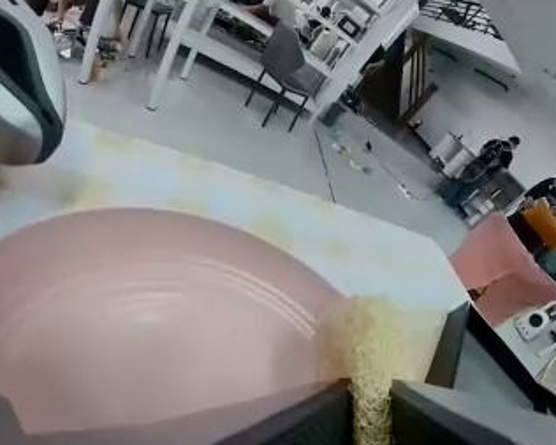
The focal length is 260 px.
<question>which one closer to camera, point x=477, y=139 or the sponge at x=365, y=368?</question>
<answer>The sponge at x=365, y=368 is closest.</answer>
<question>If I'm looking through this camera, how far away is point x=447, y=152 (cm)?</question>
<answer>Maybe 457.6 cm.</answer>
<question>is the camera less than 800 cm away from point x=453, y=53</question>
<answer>yes</answer>
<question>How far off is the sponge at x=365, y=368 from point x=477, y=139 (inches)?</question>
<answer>About 228.1 in apart.</answer>
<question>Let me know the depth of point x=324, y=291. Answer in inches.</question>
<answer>The depth is 6.9 in.</answer>
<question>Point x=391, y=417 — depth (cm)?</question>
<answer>I'd estimate 7.9 cm.</answer>
